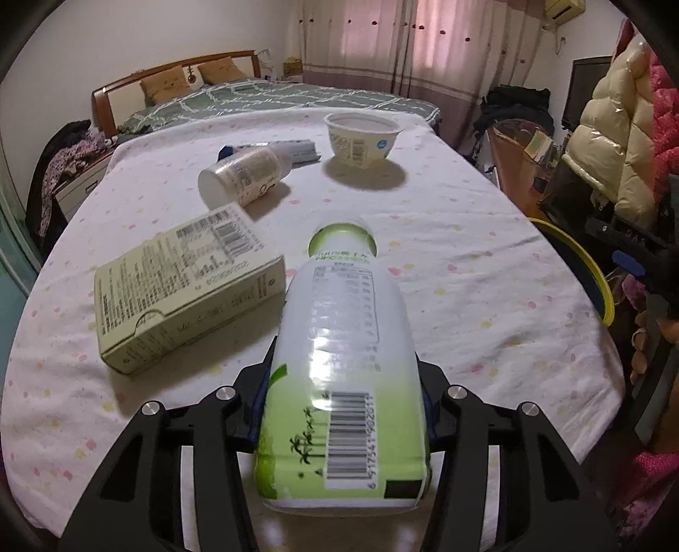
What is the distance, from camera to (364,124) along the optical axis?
0.992 feet

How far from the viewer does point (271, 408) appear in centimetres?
6.9

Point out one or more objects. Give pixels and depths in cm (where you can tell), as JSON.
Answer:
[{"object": "upright yoghurt cup", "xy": [361, 140], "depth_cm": 25.1}, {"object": "pale carton", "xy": [187, 285], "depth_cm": 12.0}, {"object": "flat wrapper", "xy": [293, 151]}, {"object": "spotted tablecloth", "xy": [467, 263], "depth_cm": 19.3}]

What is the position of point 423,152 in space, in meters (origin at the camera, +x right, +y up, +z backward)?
(0.133, 0.195, -0.352)

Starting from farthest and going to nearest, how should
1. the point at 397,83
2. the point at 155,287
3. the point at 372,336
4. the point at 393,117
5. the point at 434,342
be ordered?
the point at 397,83 → the point at 393,117 → the point at 434,342 → the point at 155,287 → the point at 372,336

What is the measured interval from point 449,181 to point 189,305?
0.311 meters

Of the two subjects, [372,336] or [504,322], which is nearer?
[372,336]

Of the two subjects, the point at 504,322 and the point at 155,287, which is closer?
the point at 155,287

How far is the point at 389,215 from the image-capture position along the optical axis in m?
0.227

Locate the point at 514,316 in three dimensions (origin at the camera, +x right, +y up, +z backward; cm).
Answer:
(13.2, -2.8, -16.1)

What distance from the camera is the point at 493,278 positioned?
184 mm

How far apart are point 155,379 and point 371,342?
0.122m

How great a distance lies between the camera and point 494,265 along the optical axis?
0.195 m

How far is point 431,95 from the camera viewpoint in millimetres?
2198

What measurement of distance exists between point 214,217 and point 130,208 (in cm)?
16.8

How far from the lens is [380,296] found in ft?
0.333

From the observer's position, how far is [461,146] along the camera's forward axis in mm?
2368

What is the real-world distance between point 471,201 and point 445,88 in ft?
9.367
